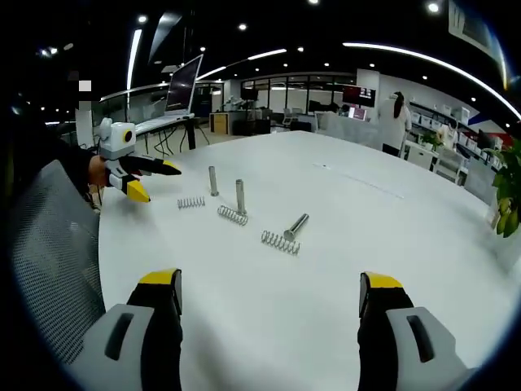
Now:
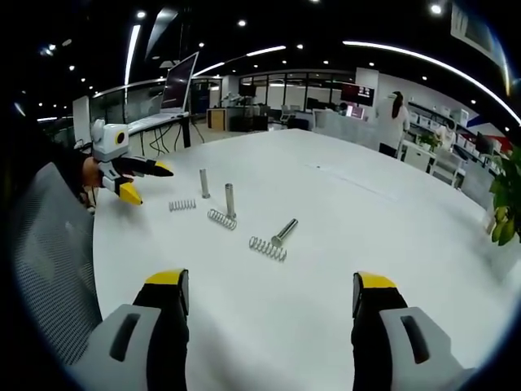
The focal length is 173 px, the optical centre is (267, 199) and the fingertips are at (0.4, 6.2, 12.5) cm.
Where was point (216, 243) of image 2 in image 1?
[226, 239]
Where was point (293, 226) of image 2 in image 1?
[304, 220]
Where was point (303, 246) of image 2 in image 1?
[315, 240]
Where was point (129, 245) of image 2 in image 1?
[135, 243]
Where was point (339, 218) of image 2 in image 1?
[347, 214]
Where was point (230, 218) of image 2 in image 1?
[241, 214]
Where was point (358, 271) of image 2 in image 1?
[365, 271]
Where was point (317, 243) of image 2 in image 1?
[329, 237]
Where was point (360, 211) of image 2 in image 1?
[367, 207]
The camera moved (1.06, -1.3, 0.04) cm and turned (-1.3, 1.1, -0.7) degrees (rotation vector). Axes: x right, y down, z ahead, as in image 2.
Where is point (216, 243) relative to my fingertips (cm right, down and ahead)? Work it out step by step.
Match in image 1: (226, 239)
Lens distortion: small
Without the rotation = (226, 239) rotated by (1.3, -1.1, 0.7) degrees = (222, 235)
Disparity in y = 235 − 243 = -8 px, too small to triangulate
Depth ≈ 22.7 cm
Right of the camera ≈ -7.1 cm
Down from the camera ≈ 6.2 cm
Offset = (right, down, depth) − fingertips = (-7.1, 6.2, 22.7) − (0.4, 6.2, 12.5) = (-7.5, 0.0, 10.2) cm
Would the fingertips close on that exact spot? no
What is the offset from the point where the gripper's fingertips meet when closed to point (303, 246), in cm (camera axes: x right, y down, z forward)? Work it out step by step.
Match in image 1: (315, 240)
Lens distortion: small
Without the rotation = (315, 240) rotated by (1.3, -1.1, 0.7) degrees = (311, 236)
Disparity in y = 236 − 246 = -10 px
Pixels from centre = 236 − 199 = 37 px
Depth = (focal length × move down − pixels from centre × move ahead) ÷ disparity = (173 × (-1.3) − 37 × 0.04) ÷ (-10) = (-224.9 − 1.48) ÷ (-10) = -226.38 ÷ (-10) = 22.6 cm
Right of the camera ≈ 4.9 cm
Down from the camera ≈ 6.4 cm
Offset = (right, down, depth) − fingertips = (4.9, 6.4, 22.6) − (0.4, 6.2, 12.5) = (4.5, 0.2, 10.1) cm
Would the fingertips close on that exact spot? no
